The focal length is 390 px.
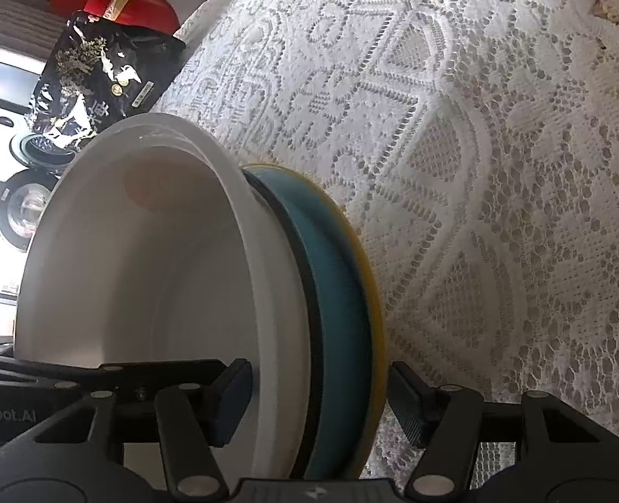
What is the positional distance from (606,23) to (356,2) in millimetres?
169

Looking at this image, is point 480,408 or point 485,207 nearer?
point 480,408

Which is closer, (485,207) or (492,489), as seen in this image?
(492,489)

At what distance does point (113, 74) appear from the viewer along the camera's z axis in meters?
0.419

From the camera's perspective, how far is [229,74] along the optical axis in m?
0.330

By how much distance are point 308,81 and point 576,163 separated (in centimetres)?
17.9

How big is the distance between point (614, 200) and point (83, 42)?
52.1cm

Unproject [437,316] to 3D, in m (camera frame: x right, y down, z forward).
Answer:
(0.052, 0.026, 0.156)

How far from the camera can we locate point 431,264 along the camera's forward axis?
163 millimetres

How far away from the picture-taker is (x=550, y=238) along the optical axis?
130mm

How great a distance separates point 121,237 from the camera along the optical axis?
17.4 cm

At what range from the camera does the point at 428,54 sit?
18.7cm

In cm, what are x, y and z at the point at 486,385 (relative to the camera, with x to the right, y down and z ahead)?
(6.7, 5.0, 13.4)

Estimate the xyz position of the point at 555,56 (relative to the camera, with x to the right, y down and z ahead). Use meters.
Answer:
(0.107, -0.087, 0.135)

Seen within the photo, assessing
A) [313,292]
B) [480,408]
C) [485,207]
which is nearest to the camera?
[480,408]

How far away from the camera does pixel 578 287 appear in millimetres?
118

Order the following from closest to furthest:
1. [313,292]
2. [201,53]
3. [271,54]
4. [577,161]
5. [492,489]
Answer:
[492,489] < [313,292] < [577,161] < [271,54] < [201,53]

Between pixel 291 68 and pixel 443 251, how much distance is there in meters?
0.184

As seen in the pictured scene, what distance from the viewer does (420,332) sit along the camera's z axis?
0.524ft

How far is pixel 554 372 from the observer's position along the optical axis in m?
0.116

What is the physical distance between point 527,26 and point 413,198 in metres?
0.104

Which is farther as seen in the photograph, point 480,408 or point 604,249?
point 604,249

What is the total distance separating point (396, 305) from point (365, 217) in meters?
0.047
